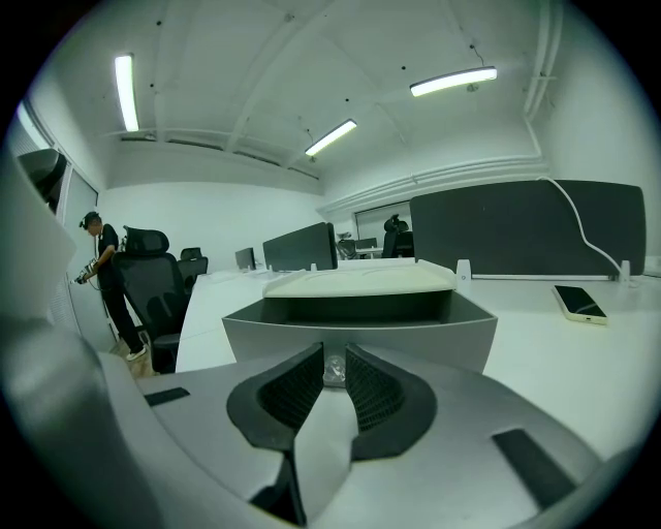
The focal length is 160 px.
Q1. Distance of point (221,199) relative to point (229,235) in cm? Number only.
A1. 76

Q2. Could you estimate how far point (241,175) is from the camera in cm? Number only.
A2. 291

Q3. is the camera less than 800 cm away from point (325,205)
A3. Yes

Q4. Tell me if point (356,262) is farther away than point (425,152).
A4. No

